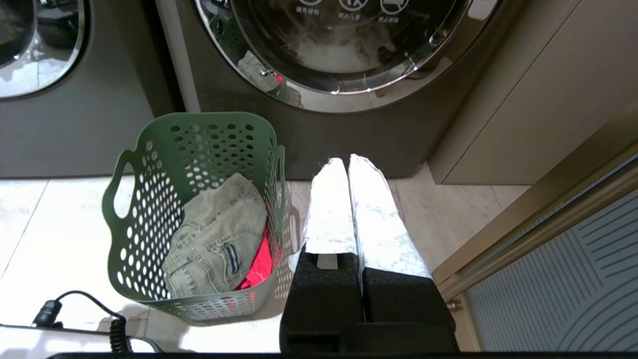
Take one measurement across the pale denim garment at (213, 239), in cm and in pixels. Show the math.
Actual size ≈ 18.9 cm
Opposite edges: (180, 226), (254, 255)
Size in pixels = √((254 - 180)² + (255 - 226)²) = 79 px
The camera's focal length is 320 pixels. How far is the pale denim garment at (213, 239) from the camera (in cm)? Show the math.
Distance = focal length · actual size / size in pixels = 320 · 18.9 / 79 = 76.6 cm
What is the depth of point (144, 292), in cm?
59.8
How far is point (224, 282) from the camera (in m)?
0.688
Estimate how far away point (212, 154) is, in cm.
80.8
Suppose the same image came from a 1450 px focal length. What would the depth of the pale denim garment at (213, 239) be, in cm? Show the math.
Distance = focal length · actual size / size in pixels = 1450 · 18.9 / 79 = 346.9 cm
